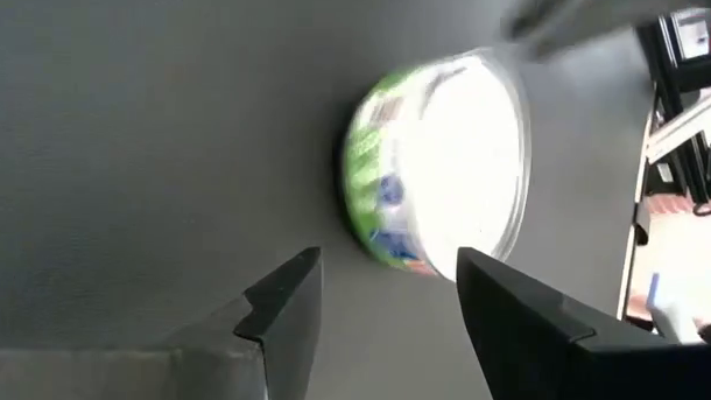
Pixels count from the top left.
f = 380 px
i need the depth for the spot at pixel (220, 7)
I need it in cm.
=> Approximately 12.0 cm.
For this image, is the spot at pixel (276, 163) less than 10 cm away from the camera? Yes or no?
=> no
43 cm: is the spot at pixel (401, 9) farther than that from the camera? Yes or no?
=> no
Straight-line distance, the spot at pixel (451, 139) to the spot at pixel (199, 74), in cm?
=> I'd say 8.4 cm.
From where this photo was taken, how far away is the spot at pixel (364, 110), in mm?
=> About 138 mm from the camera.
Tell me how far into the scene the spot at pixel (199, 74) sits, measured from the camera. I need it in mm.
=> I'd estimate 115 mm.
